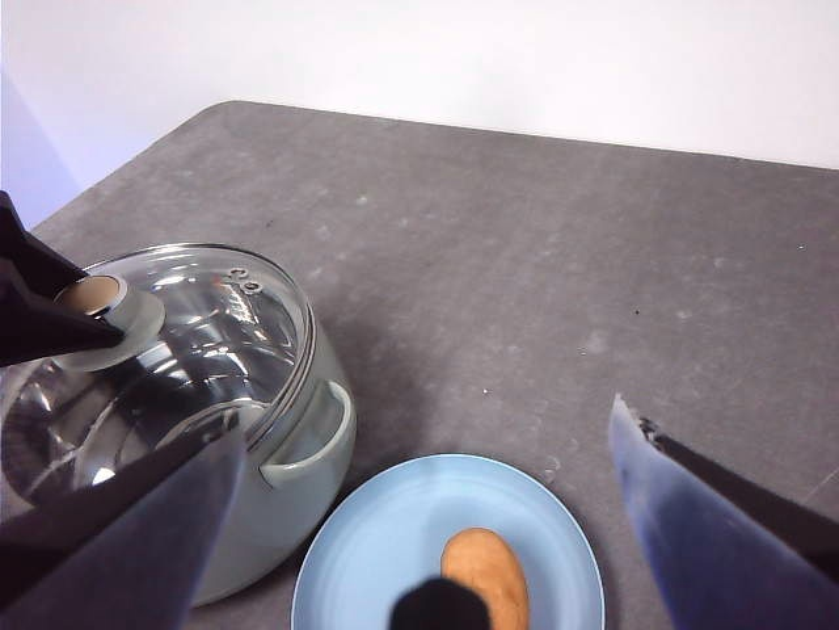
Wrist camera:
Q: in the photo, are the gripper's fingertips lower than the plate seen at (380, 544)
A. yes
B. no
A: B.
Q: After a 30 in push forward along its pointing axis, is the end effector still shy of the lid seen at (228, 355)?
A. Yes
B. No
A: B.
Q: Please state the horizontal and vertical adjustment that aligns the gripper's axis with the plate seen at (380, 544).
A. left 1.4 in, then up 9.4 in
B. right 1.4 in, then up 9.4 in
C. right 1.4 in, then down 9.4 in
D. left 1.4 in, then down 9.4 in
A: D.
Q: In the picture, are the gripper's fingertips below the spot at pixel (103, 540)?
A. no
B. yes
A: A.
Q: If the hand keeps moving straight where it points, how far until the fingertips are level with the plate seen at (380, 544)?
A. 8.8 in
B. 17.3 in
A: A.
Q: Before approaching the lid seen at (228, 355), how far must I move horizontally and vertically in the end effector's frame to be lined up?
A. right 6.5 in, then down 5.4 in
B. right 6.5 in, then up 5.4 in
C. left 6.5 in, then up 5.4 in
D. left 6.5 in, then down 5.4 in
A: D.
